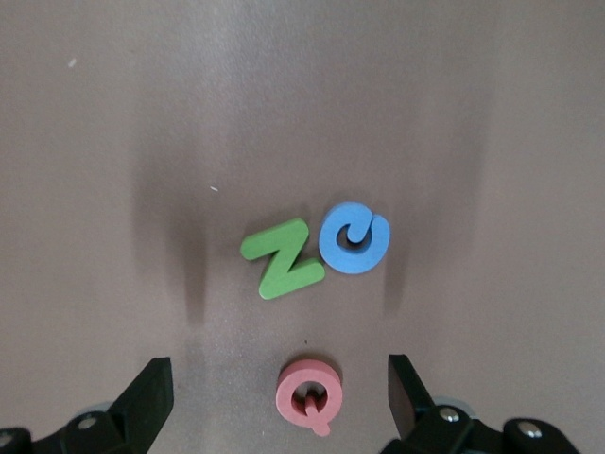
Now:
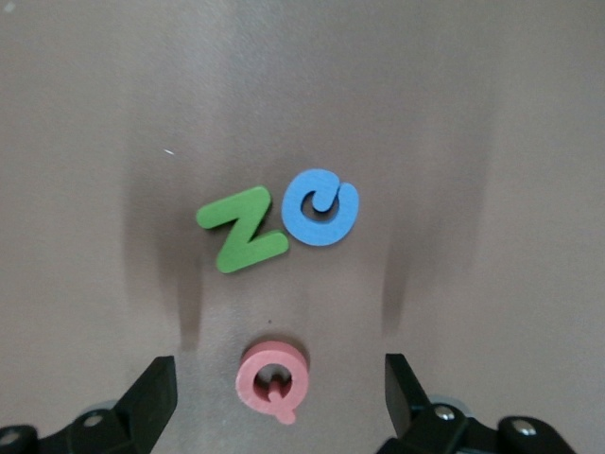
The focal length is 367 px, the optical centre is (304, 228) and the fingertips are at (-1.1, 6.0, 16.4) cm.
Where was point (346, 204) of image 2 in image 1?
[378, 236]
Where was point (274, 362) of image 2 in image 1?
[311, 379]
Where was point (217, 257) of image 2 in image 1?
[259, 285]
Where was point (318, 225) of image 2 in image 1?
[352, 255]
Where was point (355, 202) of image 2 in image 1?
[387, 234]
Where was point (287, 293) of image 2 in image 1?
[323, 316]
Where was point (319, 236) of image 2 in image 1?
[353, 265]
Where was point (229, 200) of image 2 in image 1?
[270, 233]
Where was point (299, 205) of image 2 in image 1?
[335, 237]
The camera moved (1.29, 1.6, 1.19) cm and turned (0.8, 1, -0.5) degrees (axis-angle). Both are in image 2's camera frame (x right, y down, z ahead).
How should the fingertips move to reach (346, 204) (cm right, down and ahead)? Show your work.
In image 1: (378, 236)
Lens distortion: small
With the camera's turn undone = (378, 236) rotated by (-0.8, -1, 0.5) degrees = (371, 242)
Parallax in y = 242 − 204 = 38 px
Pixels from centre = 242 − 228 = 14 px
Depth = (focal length × move down − pixels from centre × move ahead) ÷ parallax = (367 × 1.6 − 14 × 1.19) ÷ 38 = (587.2 − 16.66) ÷ 38 = 570.54 ÷ 38 = 15.0 cm
Right of the camera = (x − centre x) × depth ÷ focal length = (346 − 304) × 15.0 ÷ 367 = 1.7 cm
Down from the camera = (y − centre y) × depth ÷ focal length = (204 − 228) × 15.0 ÷ 367 = -1.0 cm
From the fingertips = (right, down, depth) − fingertips = (1.7, -1.0, 15.0) − (-1.1, 6.0, 16.4) = (2.8, -7.0, -1.4) cm
Would closing now pinch that exact spot? no
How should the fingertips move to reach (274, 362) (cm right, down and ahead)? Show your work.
In image 1: (311, 379)
Lens distortion: small
With the camera's turn undone = (311, 379) rotated by (-0.8, -1, 0.5) degrees = (303, 385)
Parallax in x = 303 − 274 = 29 px
Pixels from centre = 303 − 304 = -1 px
Depth = (focal length × move right − pixels from centre × move ahead) ÷ parallax = (367 × 1.29 − (-1) × 1.19) ÷ 29 = (473.43 − (-1.19)) ÷ 29 = 474.62 ÷ 29 = 16.4 cm
Right of the camera = (x − centre x) × depth ÷ focal length = (274 − 304) × 16.4 ÷ 367 = -1.3 cm
Down from the camera = (y − centre y) × depth ÷ focal length = (362 − 228) × 16.4 ÷ 367 = 6.0 cm
From the fingertips = (right, down, depth) − fingertips = (-1.3, 6.0, 16.4) − (-1.1, 6.0, 16.4) = (-0.2, 0.0, 0.0) cm
Would closing now pinch that exact spot? yes
